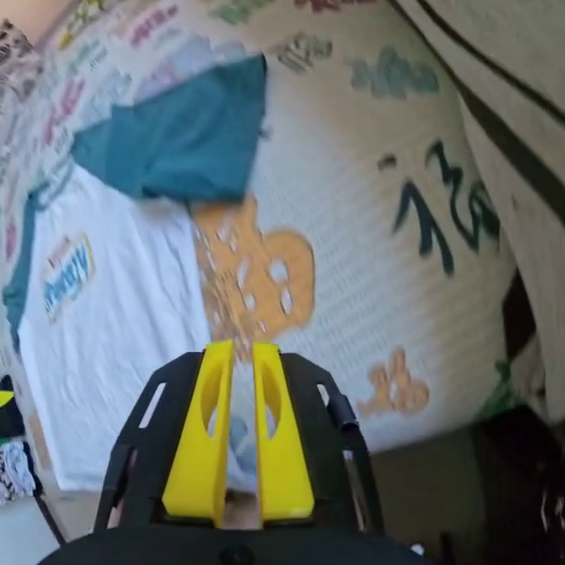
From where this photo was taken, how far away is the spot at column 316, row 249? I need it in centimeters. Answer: 20.5cm
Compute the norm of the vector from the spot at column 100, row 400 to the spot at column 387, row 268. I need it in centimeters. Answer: 37.1cm
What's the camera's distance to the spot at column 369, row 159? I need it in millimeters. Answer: 200mm
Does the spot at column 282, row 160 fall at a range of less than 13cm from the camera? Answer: no
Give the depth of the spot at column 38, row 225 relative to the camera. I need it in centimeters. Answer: 38.8cm
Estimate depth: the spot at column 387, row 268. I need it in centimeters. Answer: 18.7cm
